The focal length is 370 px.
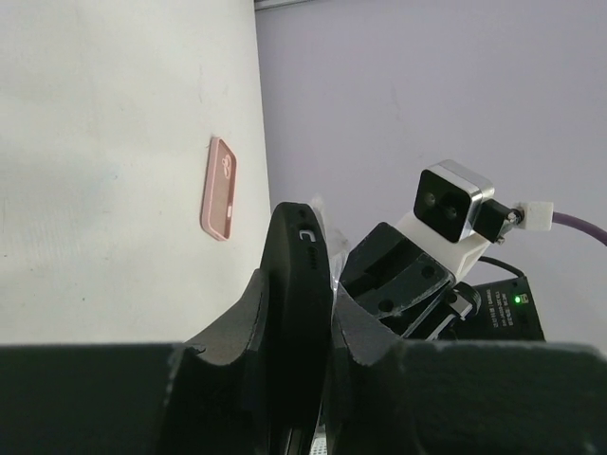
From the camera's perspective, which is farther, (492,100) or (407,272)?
(492,100)

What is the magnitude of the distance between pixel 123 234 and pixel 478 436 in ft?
1.258

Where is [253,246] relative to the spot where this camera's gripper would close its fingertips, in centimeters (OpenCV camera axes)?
(-9.9, 0.9, 56.5)

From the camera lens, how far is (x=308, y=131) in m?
0.839

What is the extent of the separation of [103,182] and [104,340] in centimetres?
14.4

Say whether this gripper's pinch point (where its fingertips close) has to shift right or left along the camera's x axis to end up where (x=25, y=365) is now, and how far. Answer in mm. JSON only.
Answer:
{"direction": "left", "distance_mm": 23}

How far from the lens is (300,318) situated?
98mm

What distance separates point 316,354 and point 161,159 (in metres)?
0.391

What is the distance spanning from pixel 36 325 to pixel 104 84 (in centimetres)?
22.0

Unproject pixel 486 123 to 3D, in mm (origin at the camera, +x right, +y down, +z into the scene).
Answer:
(372, -226, 764)

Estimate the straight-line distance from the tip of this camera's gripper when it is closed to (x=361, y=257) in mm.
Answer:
102

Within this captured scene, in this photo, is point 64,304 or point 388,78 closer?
point 64,304

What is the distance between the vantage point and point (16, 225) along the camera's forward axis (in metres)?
0.256

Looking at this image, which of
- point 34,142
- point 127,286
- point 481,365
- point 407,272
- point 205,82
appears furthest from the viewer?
point 205,82

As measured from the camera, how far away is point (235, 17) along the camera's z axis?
2.208 ft

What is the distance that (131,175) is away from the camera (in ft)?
1.233

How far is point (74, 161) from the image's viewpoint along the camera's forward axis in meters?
0.307

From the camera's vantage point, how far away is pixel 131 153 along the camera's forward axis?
0.377 meters

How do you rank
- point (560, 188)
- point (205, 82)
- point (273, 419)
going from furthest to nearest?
point (560, 188) → point (205, 82) → point (273, 419)

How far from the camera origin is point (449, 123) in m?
0.778

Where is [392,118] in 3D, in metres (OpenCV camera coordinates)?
(0.186, -0.246, 0.800)

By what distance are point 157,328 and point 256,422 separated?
386mm

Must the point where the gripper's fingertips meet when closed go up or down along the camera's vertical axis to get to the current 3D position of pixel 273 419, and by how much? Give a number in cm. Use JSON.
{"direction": "down", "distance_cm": 2.8}

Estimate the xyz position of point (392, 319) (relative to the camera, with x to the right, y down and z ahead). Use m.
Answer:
(0.051, 0.051, 0.220)

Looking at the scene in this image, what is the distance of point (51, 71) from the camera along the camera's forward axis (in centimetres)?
28.9

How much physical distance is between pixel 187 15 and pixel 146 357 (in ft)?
1.903

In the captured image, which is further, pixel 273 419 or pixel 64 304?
pixel 64 304
